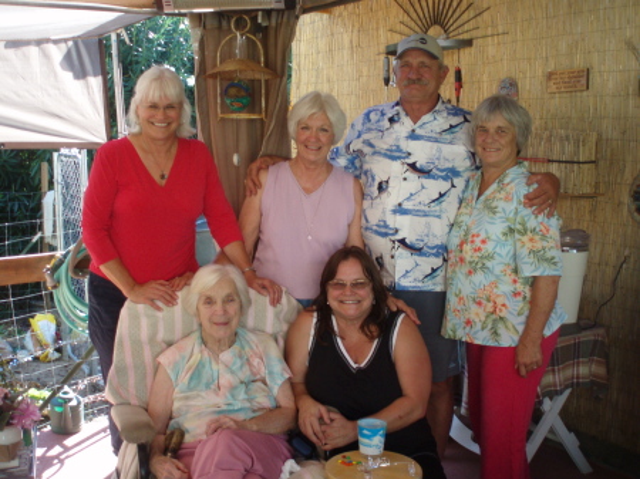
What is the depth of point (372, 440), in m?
2.027
